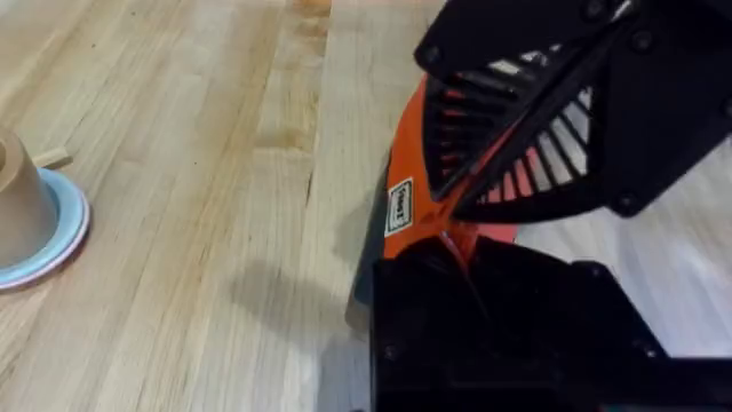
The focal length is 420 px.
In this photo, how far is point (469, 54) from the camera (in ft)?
0.420

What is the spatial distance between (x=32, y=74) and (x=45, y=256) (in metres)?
0.177

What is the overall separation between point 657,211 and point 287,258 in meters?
0.302

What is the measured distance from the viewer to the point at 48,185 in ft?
0.836

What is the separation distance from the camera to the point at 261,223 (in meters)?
0.280

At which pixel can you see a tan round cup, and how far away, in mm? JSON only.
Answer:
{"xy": [21, 206], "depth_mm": 211}

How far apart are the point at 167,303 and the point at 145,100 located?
17.3 centimetres

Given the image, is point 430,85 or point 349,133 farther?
point 349,133

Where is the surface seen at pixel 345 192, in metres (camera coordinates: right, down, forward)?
(-0.012, -0.013, 0.305)

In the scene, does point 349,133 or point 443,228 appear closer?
point 443,228

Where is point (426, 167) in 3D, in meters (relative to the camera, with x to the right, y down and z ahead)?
(0.029, -0.020, 0.193)

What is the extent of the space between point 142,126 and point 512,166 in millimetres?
275

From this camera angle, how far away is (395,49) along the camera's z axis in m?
0.411

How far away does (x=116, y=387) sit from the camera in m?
0.214

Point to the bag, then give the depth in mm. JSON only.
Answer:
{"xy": [403, 212], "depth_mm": 205}

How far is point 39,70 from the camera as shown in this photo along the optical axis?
32.6 cm

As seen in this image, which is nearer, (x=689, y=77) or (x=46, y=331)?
(x=689, y=77)

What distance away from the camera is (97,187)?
10.89 inches

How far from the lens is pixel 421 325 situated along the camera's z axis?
5.30 inches
